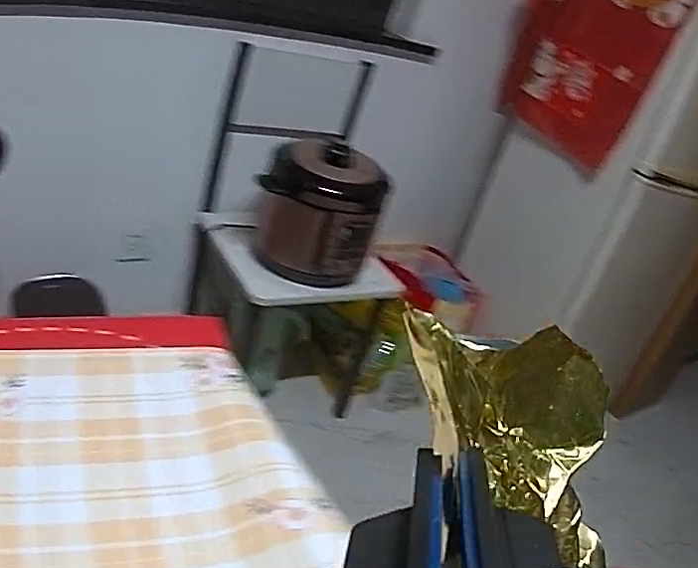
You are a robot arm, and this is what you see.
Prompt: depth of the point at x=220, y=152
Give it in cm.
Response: 145.7cm

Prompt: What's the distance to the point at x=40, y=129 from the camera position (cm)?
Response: 119.5cm

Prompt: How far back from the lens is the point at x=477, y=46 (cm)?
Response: 162.1cm

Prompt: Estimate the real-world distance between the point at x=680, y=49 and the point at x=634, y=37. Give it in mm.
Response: 135mm

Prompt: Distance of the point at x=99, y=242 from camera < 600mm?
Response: No

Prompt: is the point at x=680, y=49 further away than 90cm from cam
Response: Yes

